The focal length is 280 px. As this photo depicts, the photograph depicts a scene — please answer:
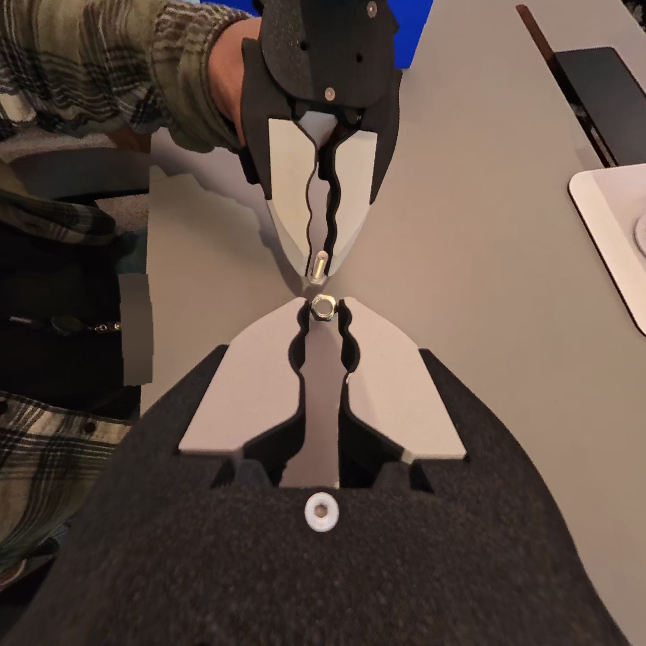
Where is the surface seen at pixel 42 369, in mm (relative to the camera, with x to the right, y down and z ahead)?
(-276, 45, 274)

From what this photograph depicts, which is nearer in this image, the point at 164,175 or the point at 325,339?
the point at 325,339

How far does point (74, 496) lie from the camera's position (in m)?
0.299

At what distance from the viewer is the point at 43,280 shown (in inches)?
11.55

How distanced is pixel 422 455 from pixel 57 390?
37.1cm

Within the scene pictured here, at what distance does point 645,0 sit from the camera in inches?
58.66

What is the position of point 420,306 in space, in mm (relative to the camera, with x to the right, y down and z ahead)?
(107, -19, 300)

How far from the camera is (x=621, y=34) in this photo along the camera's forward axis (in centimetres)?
42.3

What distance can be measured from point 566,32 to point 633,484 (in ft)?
2.079

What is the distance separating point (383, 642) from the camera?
3.7 centimetres

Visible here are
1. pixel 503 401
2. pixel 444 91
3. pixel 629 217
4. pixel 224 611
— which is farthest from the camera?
pixel 444 91

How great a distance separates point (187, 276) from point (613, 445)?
461 millimetres

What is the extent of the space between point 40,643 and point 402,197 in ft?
1.272

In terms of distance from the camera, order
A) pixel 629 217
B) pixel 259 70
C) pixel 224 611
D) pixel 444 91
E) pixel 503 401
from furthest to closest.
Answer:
pixel 444 91, pixel 629 217, pixel 503 401, pixel 259 70, pixel 224 611

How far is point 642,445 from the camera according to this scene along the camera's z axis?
258mm

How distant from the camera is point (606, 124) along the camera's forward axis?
37.1 centimetres

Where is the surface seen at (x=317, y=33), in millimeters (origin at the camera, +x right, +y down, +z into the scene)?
(-3, -144, 136)

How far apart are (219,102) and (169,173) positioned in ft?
0.701

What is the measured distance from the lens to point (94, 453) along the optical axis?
1.043 feet

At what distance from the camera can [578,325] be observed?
0.292m

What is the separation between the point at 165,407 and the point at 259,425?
2.6 cm
